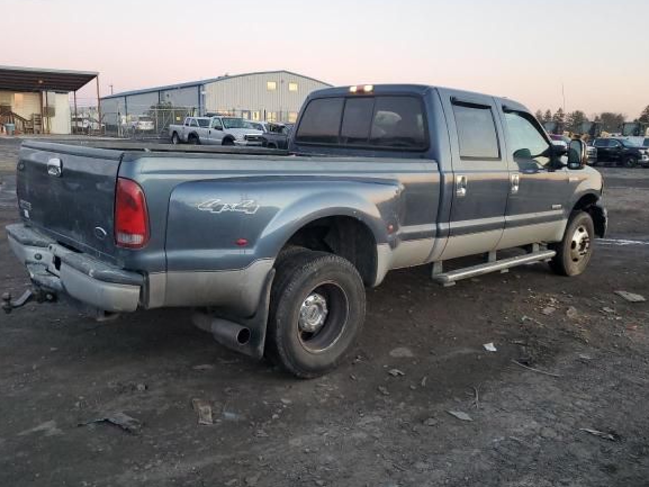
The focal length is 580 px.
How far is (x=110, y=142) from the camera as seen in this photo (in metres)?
4.67

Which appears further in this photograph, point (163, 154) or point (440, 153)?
point (440, 153)

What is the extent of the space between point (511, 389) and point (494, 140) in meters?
2.47

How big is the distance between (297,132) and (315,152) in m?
0.45

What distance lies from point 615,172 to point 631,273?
2348cm

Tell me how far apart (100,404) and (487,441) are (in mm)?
2257

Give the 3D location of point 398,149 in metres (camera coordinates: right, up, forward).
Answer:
(0.64, 0.82, 5.01)

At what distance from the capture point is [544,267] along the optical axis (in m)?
7.37

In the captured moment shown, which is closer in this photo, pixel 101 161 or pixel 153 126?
pixel 101 161

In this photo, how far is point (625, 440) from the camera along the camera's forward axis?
3.26 metres

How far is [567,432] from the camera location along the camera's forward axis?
3334 mm

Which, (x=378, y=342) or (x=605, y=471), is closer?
(x=605, y=471)

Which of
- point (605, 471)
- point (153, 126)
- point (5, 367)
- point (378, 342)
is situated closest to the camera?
point (605, 471)

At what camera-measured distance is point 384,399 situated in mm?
3668

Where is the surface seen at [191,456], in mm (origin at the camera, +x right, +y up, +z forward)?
(-678, -1086, 2954)

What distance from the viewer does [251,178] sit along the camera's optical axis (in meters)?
3.43

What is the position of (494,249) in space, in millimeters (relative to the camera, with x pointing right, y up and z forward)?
(1649, -54, 5618)

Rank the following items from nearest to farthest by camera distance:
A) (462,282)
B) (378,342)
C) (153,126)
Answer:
(378,342) < (462,282) < (153,126)

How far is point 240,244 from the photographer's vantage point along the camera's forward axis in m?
3.38

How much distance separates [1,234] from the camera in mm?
8132

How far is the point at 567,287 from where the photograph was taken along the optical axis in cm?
646

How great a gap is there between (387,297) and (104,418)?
323cm

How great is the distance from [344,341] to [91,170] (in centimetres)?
199
